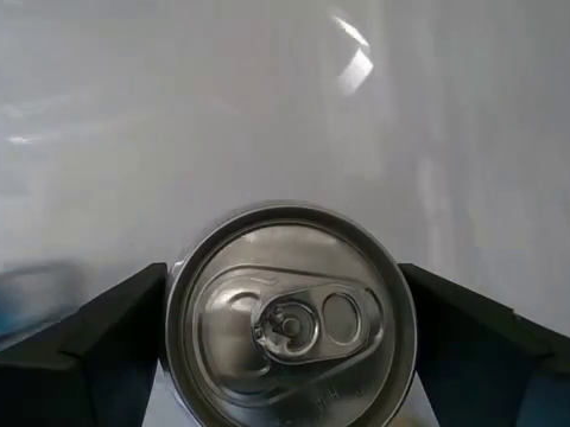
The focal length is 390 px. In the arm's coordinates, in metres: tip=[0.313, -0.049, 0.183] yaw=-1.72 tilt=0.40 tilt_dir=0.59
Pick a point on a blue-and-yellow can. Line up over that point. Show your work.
Blue-and-yellow can: at (289, 319)
Going straight down, the gripper lands at: (288, 284)
Gap right in the image: about 0.004 m
Gap up in the image: about -0.002 m
Image right, in the arm's axes = (cos(yaw), sin(yaw)) = (cos(-1.72), sin(-1.72)) = (-0.149, -0.989)
Image up, in the arm's axes = (-sin(yaw), cos(yaw)) = (0.989, -0.149)
Move = gap right * image right + gap up * image up = 0.004 * (-0.149, -0.989) + (-0.002) * (0.989, -0.149) = (-0.003, -0.004) m
Goal = tip + move = (0.313, -0.049) + (-0.003, -0.004) = (0.310, -0.053) m
Length of the move = sqrt((-0.003)^2 + (-0.004)^2) = 0.005 m
Lined up to begin with (within 0.02 m)? 0.005 < 0.02, so yes
